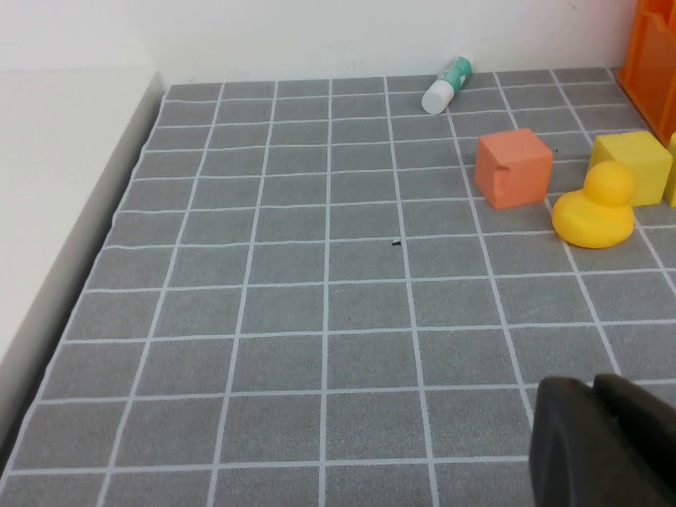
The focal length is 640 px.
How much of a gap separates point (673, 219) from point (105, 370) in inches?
13.64

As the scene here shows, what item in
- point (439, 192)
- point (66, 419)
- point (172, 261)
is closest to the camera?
point (66, 419)

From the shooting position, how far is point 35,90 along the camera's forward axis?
57.4 cm

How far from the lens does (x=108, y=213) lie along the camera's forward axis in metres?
0.457

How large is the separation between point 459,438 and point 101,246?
0.841 ft

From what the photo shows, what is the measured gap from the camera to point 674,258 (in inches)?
14.70

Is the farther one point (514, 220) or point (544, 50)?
point (544, 50)

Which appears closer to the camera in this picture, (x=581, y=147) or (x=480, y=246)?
(x=480, y=246)

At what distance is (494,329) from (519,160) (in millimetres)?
118

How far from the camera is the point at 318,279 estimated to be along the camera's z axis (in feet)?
1.234

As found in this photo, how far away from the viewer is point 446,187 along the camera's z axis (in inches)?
17.31

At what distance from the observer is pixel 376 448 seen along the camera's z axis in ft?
0.949

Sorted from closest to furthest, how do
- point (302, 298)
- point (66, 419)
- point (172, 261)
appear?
point (66, 419) → point (302, 298) → point (172, 261)

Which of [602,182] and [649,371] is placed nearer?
[649,371]

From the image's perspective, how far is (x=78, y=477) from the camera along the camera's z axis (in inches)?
11.30

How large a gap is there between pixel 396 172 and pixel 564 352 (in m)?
0.187

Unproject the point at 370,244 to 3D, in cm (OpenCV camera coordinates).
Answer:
(2.3, -1.1, 39.8)

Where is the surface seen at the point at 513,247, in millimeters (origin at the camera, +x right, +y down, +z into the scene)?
(109, -9, 388)

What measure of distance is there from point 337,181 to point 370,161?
0.034 meters

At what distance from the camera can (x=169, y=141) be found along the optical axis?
51.0 cm

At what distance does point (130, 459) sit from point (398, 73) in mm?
415

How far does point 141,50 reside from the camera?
0.578 m

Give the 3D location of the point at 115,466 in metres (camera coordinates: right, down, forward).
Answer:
(-0.099, 0.092, 0.291)
